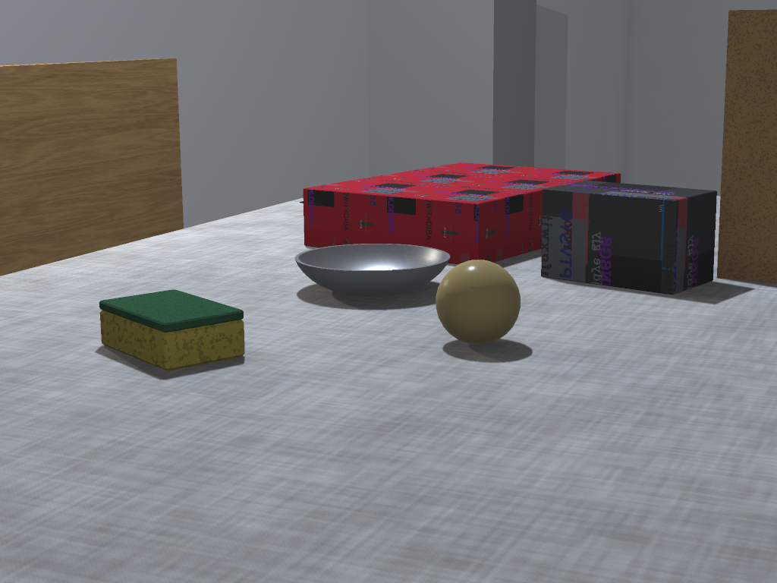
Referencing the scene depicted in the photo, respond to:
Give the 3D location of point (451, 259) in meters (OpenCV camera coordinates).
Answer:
(0.056, -0.028, 1.149)

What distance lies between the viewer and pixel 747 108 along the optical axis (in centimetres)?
103.6

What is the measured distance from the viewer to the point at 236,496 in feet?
1.917

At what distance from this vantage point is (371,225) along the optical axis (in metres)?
1.196

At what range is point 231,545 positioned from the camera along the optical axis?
52.9 centimetres

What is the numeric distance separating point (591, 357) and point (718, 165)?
4.557 meters

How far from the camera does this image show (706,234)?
1041 mm

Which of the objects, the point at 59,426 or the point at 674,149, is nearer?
the point at 59,426

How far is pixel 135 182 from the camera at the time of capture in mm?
1820

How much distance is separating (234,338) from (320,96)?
3.829 meters

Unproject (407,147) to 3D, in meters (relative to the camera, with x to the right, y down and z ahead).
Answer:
(0.061, -0.453, 4.025)

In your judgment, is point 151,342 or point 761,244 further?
point 761,244

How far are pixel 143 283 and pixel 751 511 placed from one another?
2.092ft

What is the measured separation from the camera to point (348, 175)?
15.446 feet

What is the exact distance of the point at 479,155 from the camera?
3929 mm

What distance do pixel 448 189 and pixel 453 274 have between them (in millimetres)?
387

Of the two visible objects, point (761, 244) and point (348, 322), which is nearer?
point (348, 322)
